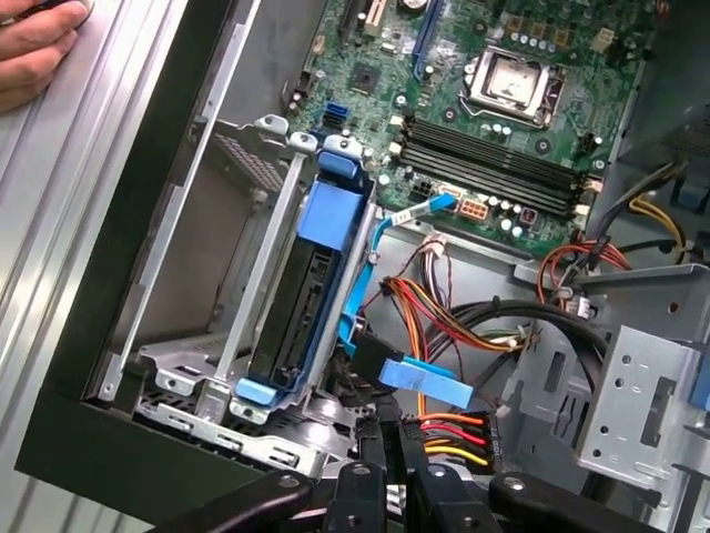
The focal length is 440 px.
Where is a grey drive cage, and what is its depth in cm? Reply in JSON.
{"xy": [201, 279], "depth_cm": 29.8}
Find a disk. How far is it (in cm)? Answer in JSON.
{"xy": [334, 217], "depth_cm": 19.6}
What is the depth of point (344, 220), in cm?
19.6
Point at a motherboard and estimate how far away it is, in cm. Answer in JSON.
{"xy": [488, 100], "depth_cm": 33.7}
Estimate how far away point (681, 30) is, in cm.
31.1
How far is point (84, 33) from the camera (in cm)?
37.9
